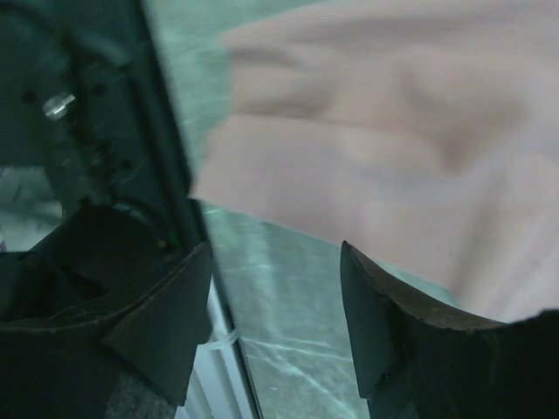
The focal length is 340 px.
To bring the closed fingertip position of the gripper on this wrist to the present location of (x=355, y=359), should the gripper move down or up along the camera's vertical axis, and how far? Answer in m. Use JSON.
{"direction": "down", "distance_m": 0.033}

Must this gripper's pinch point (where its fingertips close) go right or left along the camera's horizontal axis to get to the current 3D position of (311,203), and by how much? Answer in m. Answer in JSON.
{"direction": "right", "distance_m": 0.020}

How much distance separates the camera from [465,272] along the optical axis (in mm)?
211

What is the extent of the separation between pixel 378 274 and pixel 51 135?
191mm

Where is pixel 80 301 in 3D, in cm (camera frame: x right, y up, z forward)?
(-7.8, -3.6, 13.0)

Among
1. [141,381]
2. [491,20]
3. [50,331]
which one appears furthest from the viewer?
[491,20]

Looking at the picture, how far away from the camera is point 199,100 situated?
0.575 feet

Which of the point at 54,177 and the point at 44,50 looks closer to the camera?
the point at 44,50

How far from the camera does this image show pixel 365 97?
16.5cm

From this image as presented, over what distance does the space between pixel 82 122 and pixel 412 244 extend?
0.20 m

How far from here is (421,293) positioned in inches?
3.56

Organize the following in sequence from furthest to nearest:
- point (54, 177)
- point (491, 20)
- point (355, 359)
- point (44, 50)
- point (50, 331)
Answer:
point (54, 177) → point (44, 50) → point (491, 20) → point (355, 359) → point (50, 331)

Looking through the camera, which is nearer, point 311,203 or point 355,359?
point 355,359

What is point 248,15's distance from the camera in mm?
153

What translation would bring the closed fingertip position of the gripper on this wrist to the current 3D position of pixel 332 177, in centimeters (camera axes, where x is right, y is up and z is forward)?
(3.0, 3.5, 3.9)

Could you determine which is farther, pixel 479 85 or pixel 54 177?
pixel 54 177

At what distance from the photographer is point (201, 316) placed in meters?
0.13

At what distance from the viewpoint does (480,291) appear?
0.713 ft

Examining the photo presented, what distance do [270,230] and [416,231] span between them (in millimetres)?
86

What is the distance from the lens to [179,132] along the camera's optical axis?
18.6cm

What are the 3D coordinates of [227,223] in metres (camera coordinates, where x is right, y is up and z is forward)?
(-0.036, -0.010, 0.213)

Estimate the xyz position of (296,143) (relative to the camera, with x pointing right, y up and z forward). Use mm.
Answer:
(5, 34, 181)

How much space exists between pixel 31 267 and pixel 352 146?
5.92 inches

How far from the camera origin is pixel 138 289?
0.304ft

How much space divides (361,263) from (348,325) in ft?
0.09

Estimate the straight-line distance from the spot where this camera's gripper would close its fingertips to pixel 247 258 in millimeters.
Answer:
81

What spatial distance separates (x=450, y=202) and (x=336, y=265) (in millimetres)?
77
